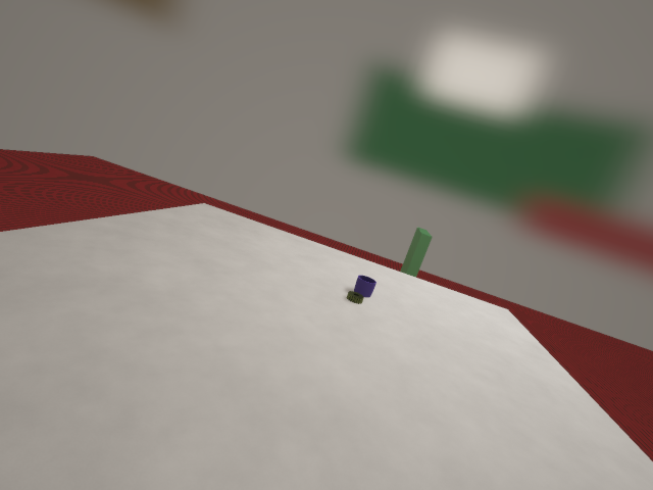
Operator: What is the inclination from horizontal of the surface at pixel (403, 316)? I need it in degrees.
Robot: About 0 deg
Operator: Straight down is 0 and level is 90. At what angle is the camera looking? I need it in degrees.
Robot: About 77 deg
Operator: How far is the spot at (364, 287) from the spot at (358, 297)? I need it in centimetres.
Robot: About 3.6 cm
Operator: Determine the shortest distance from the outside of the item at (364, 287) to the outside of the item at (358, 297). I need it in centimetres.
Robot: About 1.5 cm
